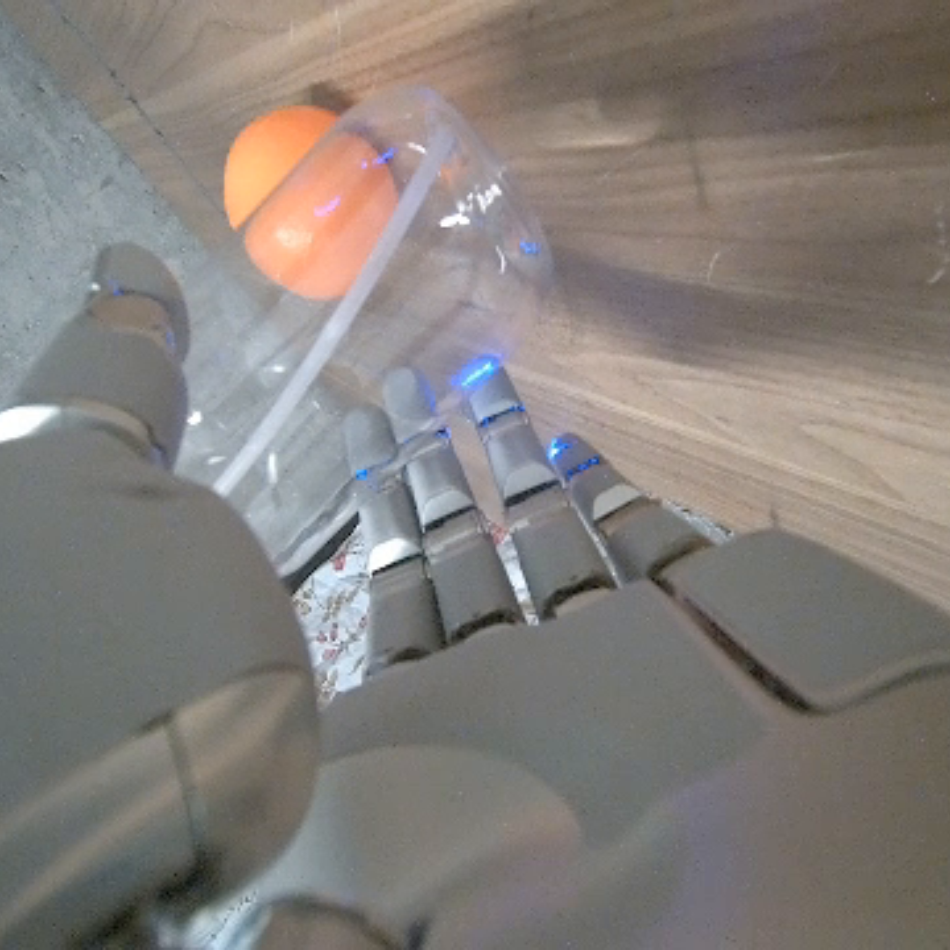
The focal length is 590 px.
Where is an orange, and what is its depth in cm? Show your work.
Pixel: (267, 146)
Edges: (222, 199), (308, 106)
Size in pixels = √((308 - 222)² + (199 - 106)²) = 127 px
Real size ≈ 5.1 cm
Distance from the camera = focal length × real size / size in pixels = 590 × 5.1 / 127 = 23.7 cm
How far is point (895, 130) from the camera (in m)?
0.119
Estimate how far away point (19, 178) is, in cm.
65.6
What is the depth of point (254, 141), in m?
0.242
